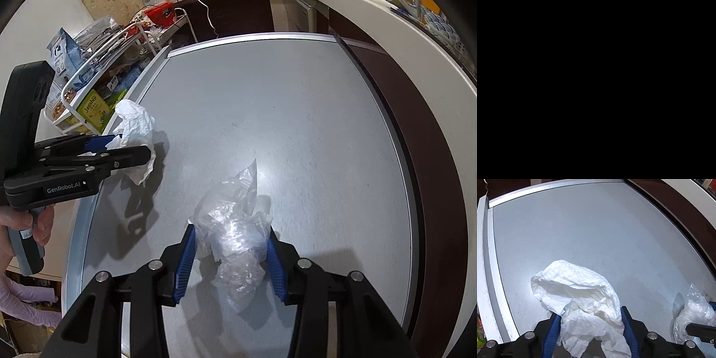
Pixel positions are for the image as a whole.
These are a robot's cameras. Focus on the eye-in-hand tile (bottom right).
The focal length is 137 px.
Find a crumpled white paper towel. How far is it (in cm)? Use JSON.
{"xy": [582, 303], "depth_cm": 10.3}
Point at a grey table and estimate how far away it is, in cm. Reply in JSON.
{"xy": [580, 226], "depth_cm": 20.0}
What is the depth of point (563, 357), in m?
0.12
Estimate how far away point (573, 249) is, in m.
0.18
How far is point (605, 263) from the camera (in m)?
0.17
